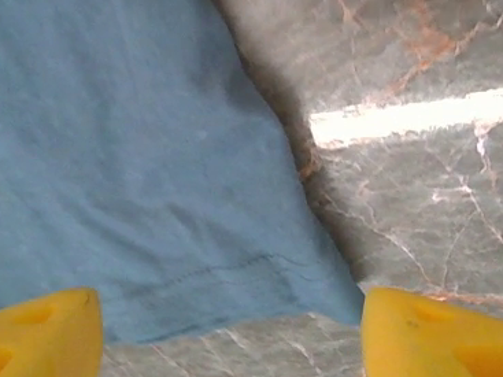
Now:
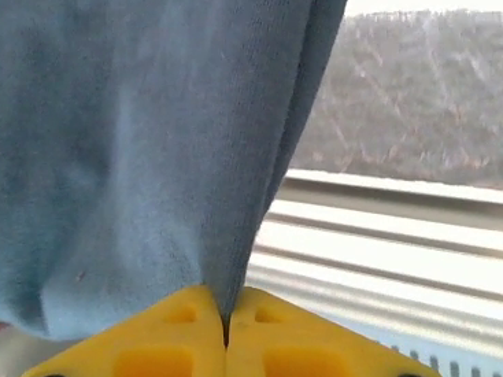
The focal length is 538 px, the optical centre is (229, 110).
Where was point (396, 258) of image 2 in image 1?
out of view
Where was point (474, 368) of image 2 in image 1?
out of view
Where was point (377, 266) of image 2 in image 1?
out of view
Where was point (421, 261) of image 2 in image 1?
out of view
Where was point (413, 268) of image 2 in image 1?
out of view
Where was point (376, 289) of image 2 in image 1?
out of view
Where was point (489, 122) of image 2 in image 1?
out of view
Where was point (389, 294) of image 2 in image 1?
out of view
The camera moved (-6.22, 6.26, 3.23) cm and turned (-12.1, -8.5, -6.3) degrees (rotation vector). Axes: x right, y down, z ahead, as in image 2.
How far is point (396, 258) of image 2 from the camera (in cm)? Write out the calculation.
Match in image 1: out of view, so can't triangulate
Estimated depth ~ 26.9 cm
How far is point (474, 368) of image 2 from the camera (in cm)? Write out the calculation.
Match in image 1: out of view, so can't triangulate
Estimated depth ~ 29.0 cm
